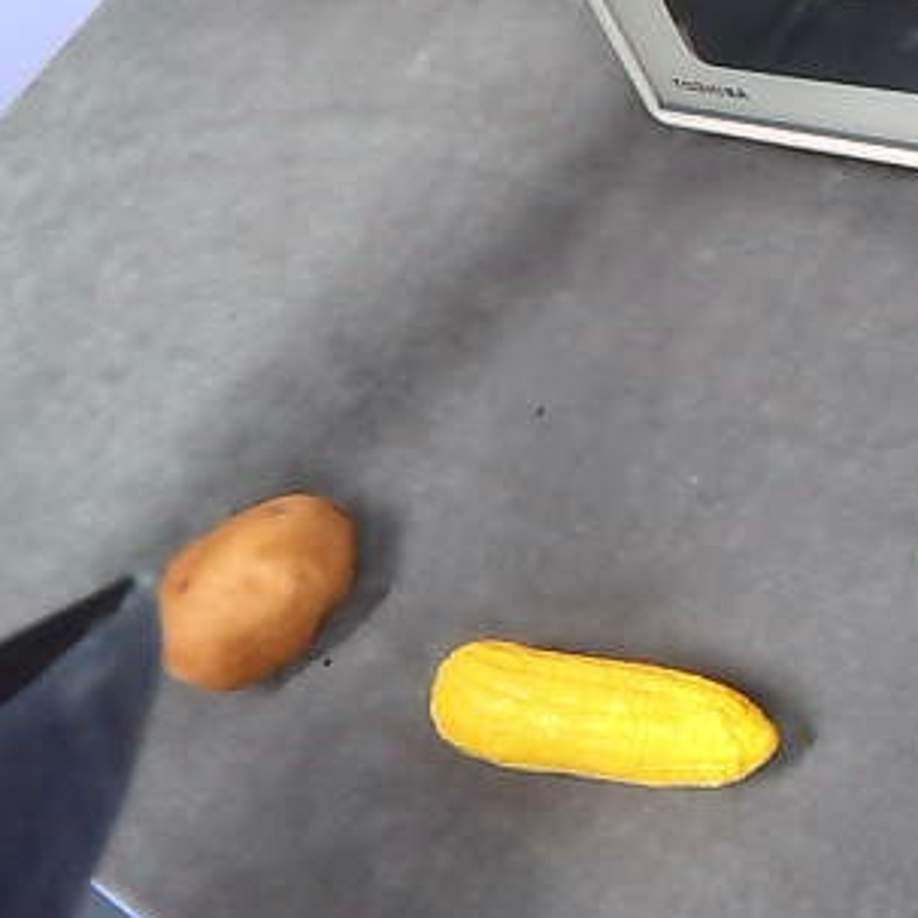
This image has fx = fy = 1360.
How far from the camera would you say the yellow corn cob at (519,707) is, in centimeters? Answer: approximately 48.8 centimeters
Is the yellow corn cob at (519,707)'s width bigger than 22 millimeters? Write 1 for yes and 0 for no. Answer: 1
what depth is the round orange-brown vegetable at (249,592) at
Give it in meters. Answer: approximately 0.553 meters
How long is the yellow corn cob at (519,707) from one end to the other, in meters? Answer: approximately 0.130 meters
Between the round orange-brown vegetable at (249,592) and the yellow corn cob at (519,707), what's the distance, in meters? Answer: approximately 0.136 meters
